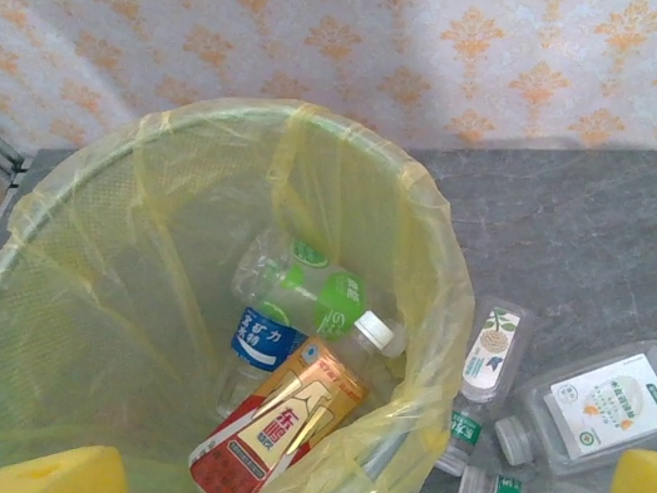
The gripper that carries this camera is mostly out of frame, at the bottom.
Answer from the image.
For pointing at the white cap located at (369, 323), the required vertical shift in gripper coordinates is down.
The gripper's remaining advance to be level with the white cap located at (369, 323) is 25.9 cm.
